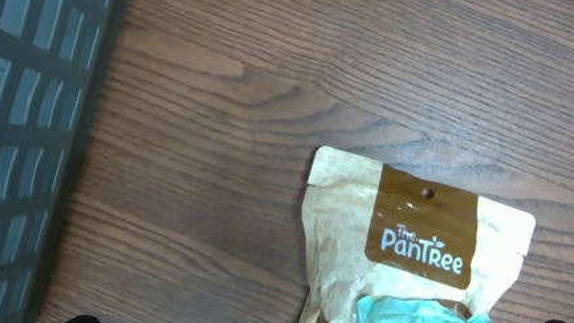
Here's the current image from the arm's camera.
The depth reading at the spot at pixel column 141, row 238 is 29.6 cm.
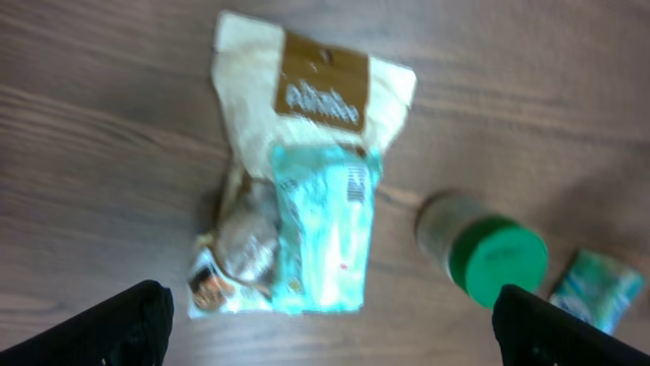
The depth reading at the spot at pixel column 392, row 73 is 26.3 cm.
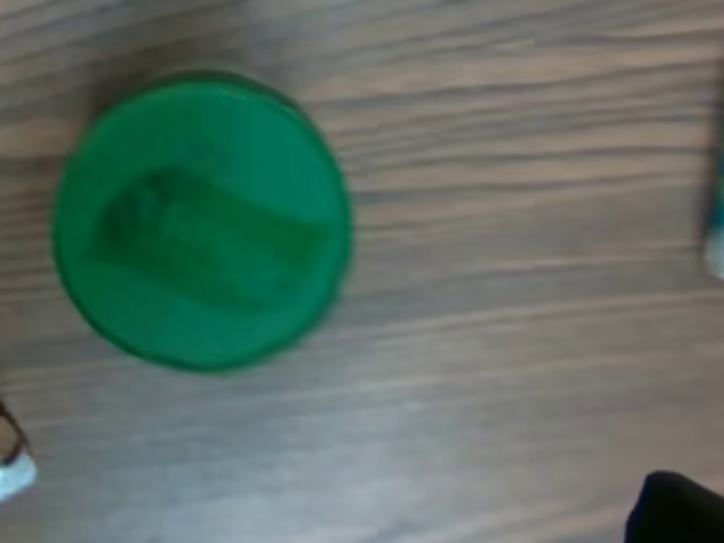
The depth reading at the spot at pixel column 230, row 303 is 17.1 cm.
